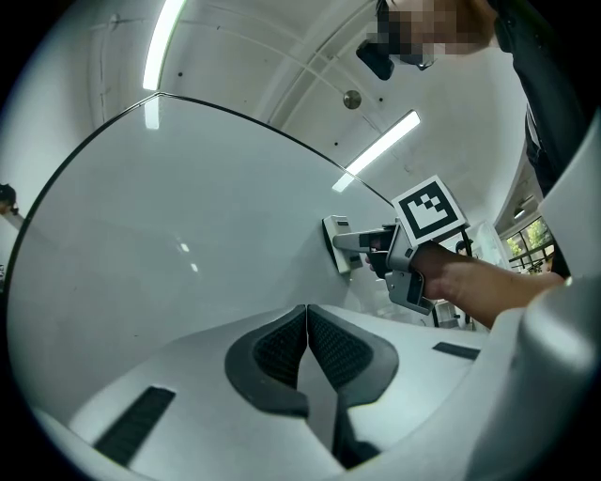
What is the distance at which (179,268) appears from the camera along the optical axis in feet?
0.46

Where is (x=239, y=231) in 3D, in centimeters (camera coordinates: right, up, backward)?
(-9.5, 1.0, -20.6)

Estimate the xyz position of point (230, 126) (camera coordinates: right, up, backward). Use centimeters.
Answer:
(-19.4, 30.4, -30.1)

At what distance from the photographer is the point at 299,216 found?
11.51 inches

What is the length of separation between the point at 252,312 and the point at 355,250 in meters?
0.17

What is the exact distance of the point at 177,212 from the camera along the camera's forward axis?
0.16m

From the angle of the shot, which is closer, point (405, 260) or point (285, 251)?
point (405, 260)

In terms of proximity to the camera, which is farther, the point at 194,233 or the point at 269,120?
the point at 269,120

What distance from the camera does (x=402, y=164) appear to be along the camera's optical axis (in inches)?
93.97

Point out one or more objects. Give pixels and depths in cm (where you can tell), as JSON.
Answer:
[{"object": "eraser", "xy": [342, 260], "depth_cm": 25.3}, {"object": "board", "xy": [141, 235]}]

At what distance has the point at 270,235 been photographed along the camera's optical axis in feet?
0.77

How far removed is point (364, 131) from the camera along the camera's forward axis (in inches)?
81.48

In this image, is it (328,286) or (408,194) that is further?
(328,286)

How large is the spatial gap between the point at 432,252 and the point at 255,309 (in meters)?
0.23

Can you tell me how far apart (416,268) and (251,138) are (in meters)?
0.45

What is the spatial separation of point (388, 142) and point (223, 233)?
2.15 metres

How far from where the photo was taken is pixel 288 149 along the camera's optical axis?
39.5cm

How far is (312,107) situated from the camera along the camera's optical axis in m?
1.63
